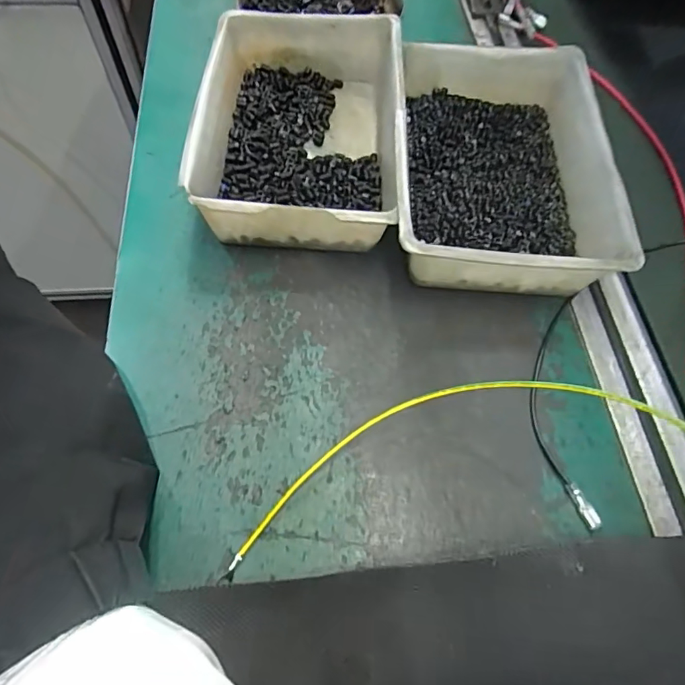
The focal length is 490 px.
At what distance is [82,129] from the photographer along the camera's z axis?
27.05 inches

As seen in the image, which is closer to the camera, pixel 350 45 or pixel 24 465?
pixel 24 465

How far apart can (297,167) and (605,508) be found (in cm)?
29.0

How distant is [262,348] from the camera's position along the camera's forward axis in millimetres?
308

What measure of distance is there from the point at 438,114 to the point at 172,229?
8.73 inches

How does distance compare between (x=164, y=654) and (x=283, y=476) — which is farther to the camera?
(x=283, y=476)

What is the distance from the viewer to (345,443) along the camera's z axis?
0.880ft

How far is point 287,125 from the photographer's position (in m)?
0.38

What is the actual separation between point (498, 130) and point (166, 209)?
0.26 meters

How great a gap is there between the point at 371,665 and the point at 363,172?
0.990 feet

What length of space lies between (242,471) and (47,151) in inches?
25.99

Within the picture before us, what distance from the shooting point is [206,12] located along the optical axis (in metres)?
0.48

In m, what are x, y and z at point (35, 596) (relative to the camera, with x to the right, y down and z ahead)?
(-0.106, 0.088, 0.169)

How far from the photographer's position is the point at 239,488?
0.27 meters

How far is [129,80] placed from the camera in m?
0.66

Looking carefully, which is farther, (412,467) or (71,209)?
(71,209)

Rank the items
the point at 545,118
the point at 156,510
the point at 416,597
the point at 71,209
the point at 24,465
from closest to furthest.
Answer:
1. the point at 24,465
2. the point at 416,597
3. the point at 156,510
4. the point at 545,118
5. the point at 71,209

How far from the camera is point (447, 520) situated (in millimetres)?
264

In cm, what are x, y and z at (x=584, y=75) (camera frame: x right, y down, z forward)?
(17.0, -18.8, 34.4)

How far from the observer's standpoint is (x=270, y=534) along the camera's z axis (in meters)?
0.26

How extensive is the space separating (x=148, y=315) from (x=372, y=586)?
0.695 feet

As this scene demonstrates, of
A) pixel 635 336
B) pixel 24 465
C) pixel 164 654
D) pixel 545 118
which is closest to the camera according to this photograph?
pixel 164 654

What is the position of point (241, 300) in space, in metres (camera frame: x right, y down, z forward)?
(-0.067, -0.028, 0.323)
